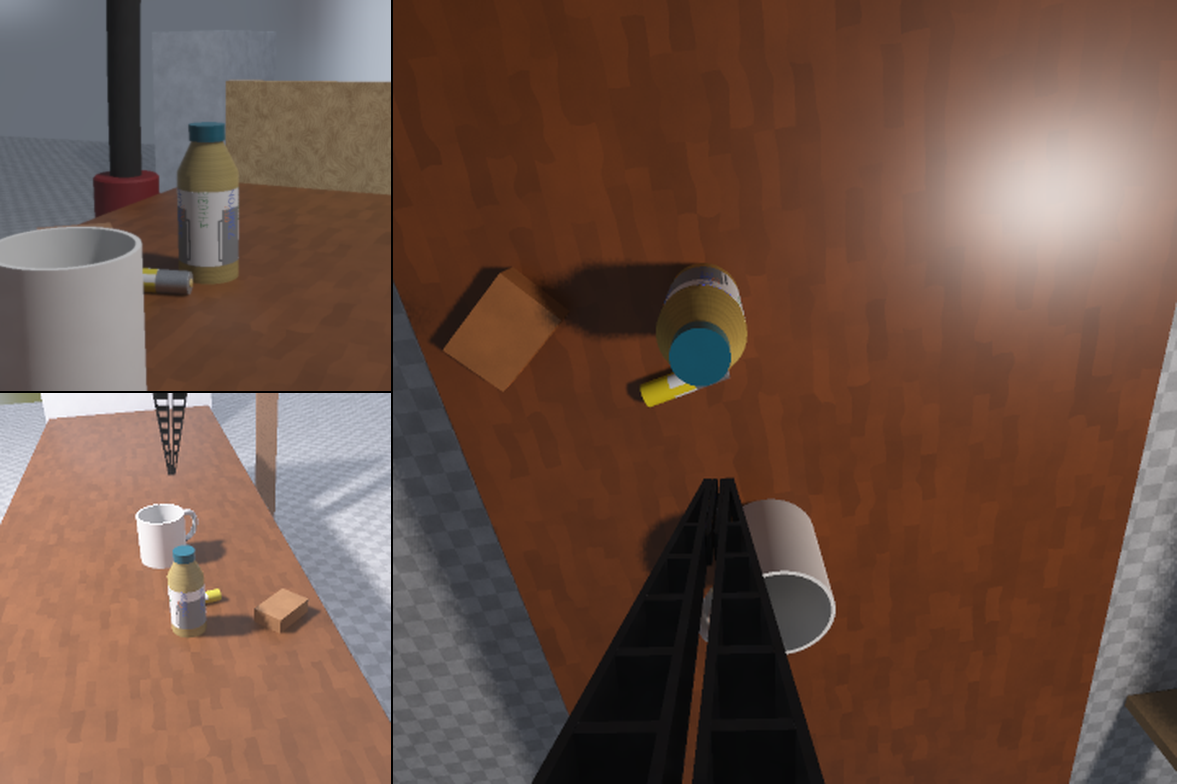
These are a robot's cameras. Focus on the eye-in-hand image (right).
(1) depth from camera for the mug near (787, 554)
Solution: 371 mm
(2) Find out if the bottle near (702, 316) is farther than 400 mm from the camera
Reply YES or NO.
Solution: NO
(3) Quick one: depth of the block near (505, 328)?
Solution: 323 mm
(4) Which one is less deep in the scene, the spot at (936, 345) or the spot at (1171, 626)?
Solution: the spot at (936, 345)
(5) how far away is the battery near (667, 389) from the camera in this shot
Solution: 361 mm
